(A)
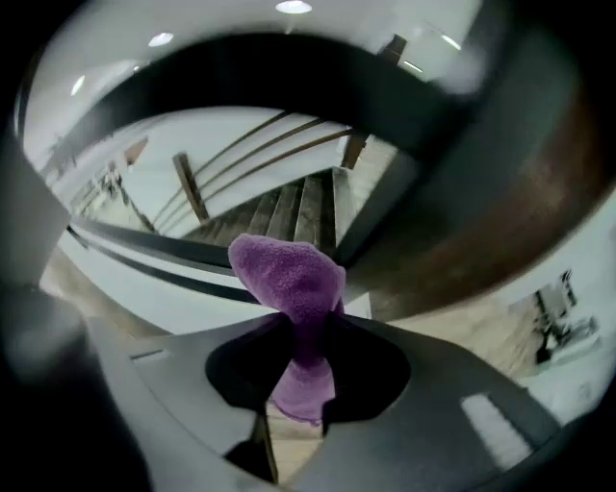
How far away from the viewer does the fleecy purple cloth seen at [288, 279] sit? 9 cm.
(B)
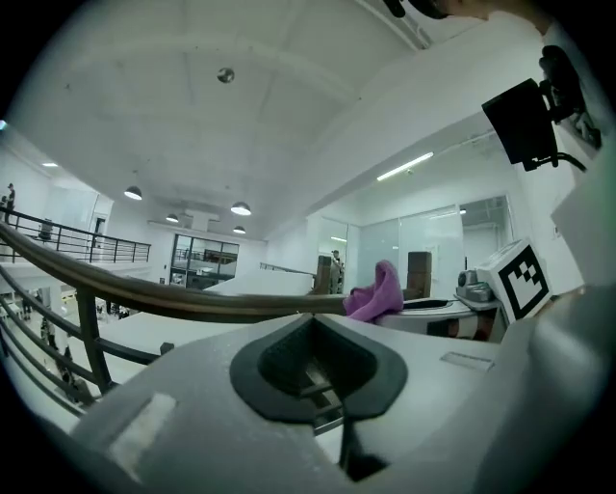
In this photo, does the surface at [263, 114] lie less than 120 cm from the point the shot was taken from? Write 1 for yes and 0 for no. 0
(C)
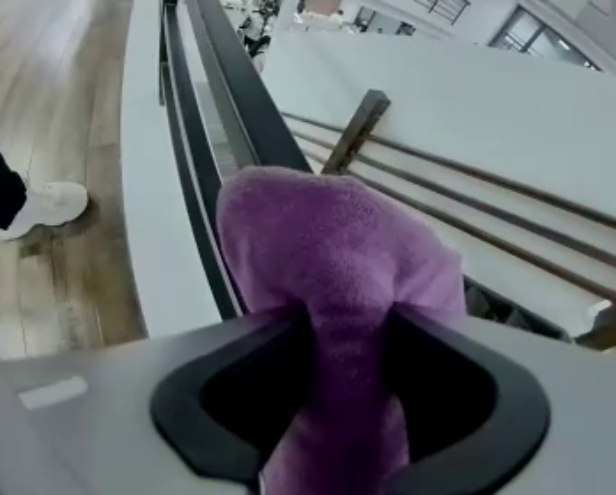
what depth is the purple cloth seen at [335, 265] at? 9 cm.
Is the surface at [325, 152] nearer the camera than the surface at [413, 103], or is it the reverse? The surface at [413, 103].
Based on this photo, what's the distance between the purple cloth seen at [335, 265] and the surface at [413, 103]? 182 cm.
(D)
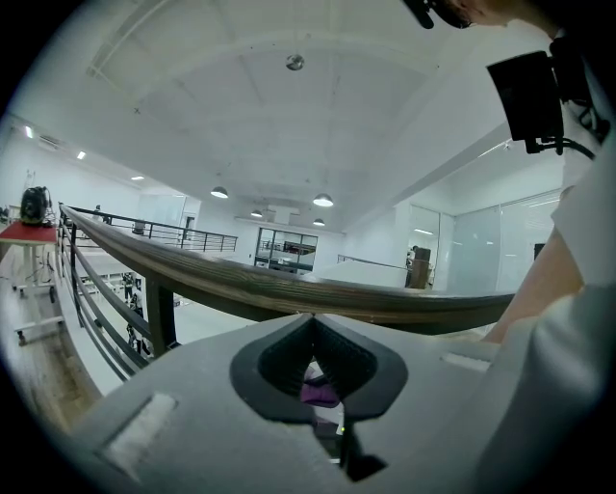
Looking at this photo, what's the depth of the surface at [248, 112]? 232 cm.
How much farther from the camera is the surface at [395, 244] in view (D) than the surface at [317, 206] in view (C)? 254 cm.
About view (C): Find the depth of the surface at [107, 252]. 62 cm.
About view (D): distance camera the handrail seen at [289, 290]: 18 cm.
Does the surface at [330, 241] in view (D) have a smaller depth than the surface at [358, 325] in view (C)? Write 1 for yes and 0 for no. 0
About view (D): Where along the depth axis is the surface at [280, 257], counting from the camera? 798 cm.
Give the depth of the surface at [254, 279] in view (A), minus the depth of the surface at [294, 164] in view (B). -340 cm.
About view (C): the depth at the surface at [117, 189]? 69 cm.
